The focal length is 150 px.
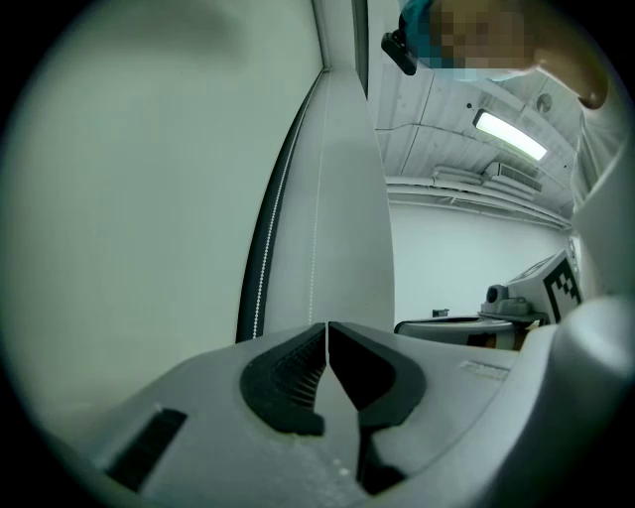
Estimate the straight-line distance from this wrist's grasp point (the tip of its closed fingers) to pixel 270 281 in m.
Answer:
0.190

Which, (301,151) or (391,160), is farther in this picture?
(391,160)

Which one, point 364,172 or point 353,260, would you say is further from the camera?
point 364,172

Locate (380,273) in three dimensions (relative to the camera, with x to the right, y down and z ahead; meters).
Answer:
(0.103, 0.035, 0.243)

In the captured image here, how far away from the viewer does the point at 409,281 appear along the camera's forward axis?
157.8 cm

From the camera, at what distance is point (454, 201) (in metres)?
1.608

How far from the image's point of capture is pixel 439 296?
1.464 m

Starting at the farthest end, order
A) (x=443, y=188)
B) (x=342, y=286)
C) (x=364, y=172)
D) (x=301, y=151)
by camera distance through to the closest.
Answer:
1. (x=443, y=188)
2. (x=301, y=151)
3. (x=364, y=172)
4. (x=342, y=286)

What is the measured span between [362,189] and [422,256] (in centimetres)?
177.8

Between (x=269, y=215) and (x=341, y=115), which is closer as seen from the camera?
(x=269, y=215)

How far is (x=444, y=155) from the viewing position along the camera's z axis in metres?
1.276

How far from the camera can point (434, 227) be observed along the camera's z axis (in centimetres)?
168.8

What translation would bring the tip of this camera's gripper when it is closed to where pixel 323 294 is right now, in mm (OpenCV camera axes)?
(-1, 18, 140)

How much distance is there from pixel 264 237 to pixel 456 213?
255.1 cm

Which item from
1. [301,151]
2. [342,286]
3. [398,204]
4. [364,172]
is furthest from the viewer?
[398,204]

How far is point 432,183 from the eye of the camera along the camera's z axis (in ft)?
4.437

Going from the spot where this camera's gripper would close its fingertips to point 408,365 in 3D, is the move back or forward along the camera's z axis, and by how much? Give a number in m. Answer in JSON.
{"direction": "back", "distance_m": 0.065}

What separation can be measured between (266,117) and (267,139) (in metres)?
0.047

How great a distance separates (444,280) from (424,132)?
169.1cm

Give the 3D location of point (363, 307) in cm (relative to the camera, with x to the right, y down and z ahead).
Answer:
(7.2, 9.0, 23.3)

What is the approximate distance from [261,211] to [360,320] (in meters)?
0.269

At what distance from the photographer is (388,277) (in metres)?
0.239

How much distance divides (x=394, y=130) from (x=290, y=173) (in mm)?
1595

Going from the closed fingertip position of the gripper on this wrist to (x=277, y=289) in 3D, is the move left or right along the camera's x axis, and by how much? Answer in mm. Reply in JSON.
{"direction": "left", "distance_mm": 86}

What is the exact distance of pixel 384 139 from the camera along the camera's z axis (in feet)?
4.323

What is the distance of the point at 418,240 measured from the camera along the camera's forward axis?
5.530 ft

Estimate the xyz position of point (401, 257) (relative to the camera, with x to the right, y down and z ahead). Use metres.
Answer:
(0.976, 0.058, 1.664)
